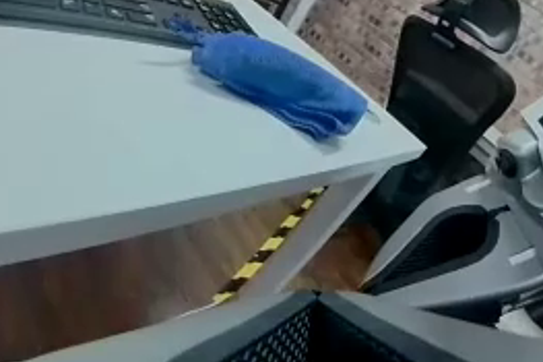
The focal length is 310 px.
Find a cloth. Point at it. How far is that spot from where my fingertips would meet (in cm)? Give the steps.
Where the fingertips would meet: at (330, 289), depth ~ 11.0 cm
Cloth: at (277, 79), depth ~ 26.6 cm
Ahead = object depth - fingertip depth = 26.6 - 11.0 = 15.6 cm
Right of the fingertips ~ -3.6 cm
Down from the fingertips ~ -11.1 cm
Total distance = sqrt(ahead**2 + right**2 + down**2) = sqrt(15.6**2 + (-3.6)**2 + (-11.1)**2) = 19.5 cm
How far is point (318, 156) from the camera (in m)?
0.265
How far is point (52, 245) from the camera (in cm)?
10.6
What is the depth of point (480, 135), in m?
0.895
